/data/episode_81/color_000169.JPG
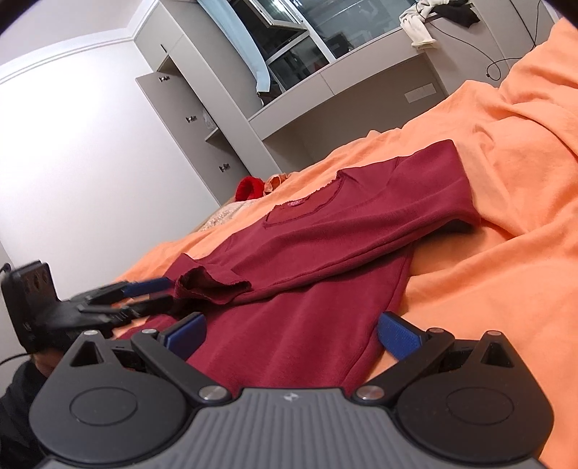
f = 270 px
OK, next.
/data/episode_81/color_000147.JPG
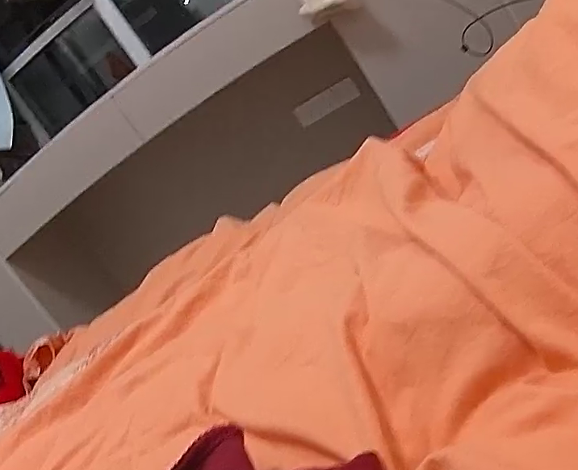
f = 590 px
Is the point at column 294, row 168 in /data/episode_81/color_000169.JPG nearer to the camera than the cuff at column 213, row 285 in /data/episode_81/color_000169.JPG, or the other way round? The cuff at column 213, row 285 in /data/episode_81/color_000169.JPG
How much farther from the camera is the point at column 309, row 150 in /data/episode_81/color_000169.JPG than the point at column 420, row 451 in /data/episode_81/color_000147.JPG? 84.2 inches
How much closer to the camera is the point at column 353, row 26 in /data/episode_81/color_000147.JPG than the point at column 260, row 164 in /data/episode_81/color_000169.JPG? 15.8 inches
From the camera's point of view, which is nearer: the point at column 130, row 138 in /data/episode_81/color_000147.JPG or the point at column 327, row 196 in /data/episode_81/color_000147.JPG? The point at column 327, row 196 in /data/episode_81/color_000147.JPG
